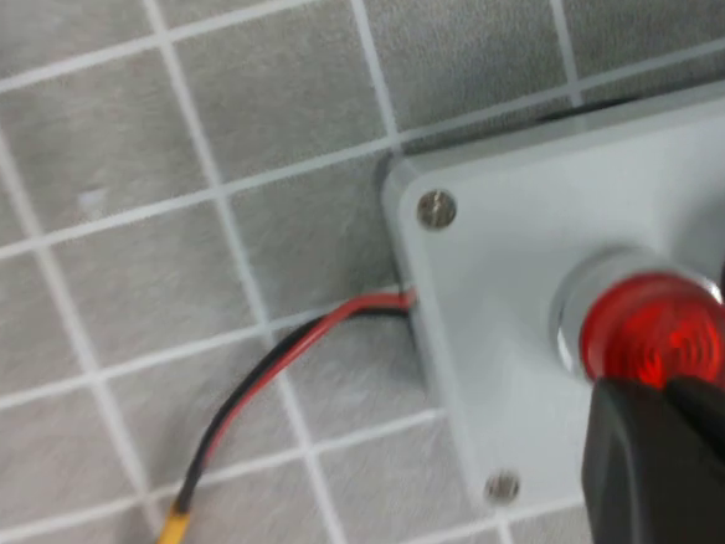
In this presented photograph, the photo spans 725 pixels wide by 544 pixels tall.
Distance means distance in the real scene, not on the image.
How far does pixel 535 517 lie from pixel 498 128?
0.113m

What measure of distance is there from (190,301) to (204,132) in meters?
0.045

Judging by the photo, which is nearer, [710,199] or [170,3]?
[710,199]

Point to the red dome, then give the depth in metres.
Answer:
[662,332], 0.117 metres

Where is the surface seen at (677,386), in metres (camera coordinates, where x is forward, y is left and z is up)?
(0.110, -0.046, -0.017)

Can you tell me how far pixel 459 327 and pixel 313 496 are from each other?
0.099 m

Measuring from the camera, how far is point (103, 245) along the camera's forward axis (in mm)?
197

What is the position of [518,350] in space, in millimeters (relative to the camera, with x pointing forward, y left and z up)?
(141, -29, -15)

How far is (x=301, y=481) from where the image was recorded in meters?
0.215

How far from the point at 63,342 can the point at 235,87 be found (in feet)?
0.268

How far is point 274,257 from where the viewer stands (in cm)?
20.0

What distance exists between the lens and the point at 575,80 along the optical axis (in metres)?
0.194

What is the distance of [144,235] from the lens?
0.197m

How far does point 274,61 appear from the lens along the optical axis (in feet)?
0.620

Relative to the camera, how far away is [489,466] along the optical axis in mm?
148

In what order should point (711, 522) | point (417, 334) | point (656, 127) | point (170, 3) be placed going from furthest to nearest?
1. point (417, 334)
2. point (170, 3)
3. point (656, 127)
4. point (711, 522)

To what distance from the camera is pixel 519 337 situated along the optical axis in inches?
5.53

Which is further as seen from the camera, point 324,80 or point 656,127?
point 324,80

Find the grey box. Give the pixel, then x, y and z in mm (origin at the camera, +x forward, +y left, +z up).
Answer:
[493,282], at (138, -24, -2)
